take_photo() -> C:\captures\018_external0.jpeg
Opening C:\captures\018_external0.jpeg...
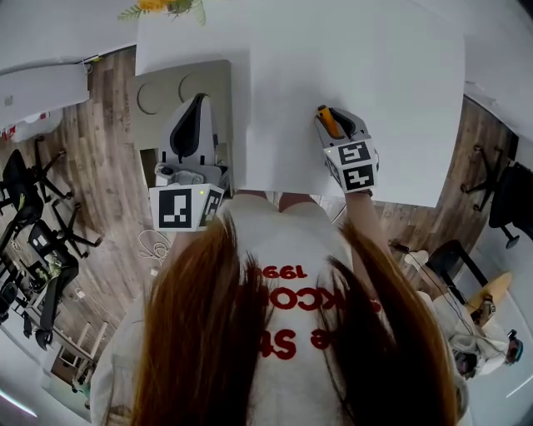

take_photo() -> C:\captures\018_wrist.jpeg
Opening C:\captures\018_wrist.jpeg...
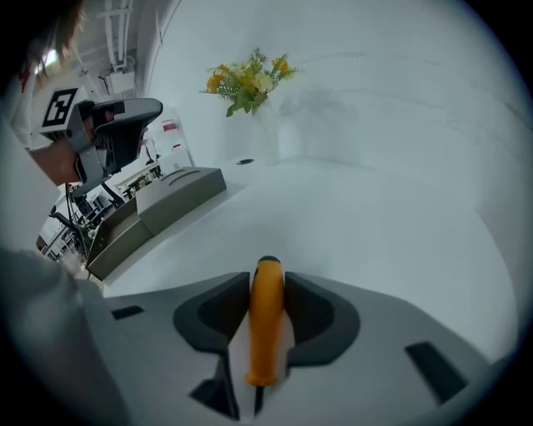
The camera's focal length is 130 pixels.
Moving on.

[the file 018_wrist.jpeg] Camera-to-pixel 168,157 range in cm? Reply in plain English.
Looking through the camera, pixel 168,157 is about 87.9 cm away.

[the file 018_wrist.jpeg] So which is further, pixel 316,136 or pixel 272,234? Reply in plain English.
Comparing how far pixel 316,136 and pixel 272,234 are from the camera, the farther is pixel 316,136.

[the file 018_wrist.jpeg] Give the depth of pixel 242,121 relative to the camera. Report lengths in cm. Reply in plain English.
Seen from the camera, pixel 242,121 lies at a depth of 48.0 cm.

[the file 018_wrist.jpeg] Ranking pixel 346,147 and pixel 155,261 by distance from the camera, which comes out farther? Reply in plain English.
Of pixel 346,147 and pixel 155,261, the one farther from the camera is pixel 346,147.

